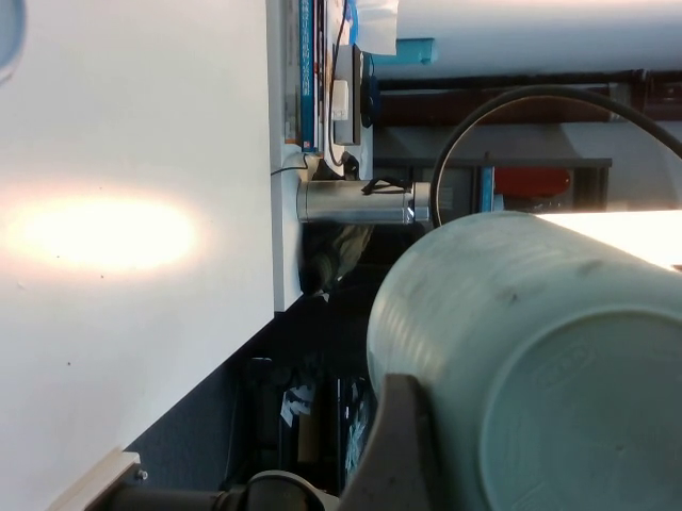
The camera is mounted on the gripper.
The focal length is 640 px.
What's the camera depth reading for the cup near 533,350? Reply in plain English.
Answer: Estimated at 9.8 cm.
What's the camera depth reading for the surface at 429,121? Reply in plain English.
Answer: Estimated at 367.0 cm.
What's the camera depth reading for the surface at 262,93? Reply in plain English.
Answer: Estimated at 102.0 cm.
